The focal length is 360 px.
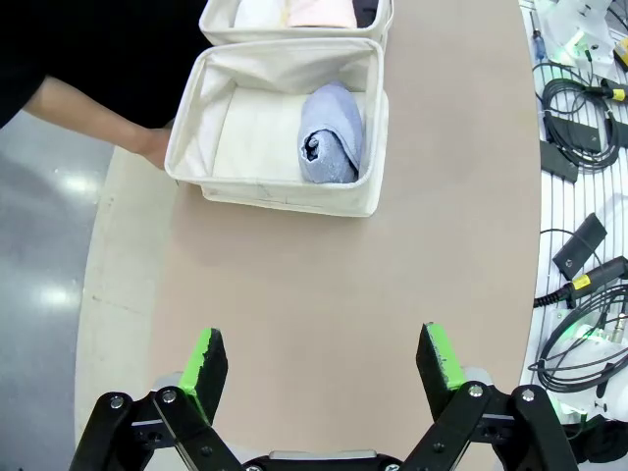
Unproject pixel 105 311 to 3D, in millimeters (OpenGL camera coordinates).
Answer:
(-1030, -361, -1541)

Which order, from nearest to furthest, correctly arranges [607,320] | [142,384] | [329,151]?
[329,151], [607,320], [142,384]

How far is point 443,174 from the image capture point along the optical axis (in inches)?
20.08

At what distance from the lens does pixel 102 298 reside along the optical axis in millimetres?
1555

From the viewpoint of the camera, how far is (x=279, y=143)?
551mm

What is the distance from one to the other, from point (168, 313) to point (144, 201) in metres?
1.229

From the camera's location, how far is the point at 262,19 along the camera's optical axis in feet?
1.692

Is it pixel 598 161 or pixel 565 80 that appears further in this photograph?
pixel 565 80

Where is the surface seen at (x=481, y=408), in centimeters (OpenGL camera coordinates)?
(4.8, -4.8, -8.5)

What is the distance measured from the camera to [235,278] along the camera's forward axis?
535 mm

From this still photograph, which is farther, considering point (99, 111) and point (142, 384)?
point (142, 384)

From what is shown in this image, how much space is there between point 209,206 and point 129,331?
1.273 m

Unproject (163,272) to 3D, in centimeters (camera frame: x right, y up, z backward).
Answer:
(-24.8, -5.5, -55.6)

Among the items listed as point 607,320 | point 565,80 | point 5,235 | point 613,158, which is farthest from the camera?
point 5,235

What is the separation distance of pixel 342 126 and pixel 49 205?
2.114 meters

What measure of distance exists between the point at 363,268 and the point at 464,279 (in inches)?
5.94

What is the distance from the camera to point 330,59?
457 millimetres

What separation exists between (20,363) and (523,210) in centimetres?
265.5

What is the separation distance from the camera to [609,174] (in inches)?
23.10

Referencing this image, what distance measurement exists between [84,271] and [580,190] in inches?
81.65

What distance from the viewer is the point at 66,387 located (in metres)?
1.548

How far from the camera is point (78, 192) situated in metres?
1.710

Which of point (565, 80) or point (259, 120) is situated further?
point (565, 80)
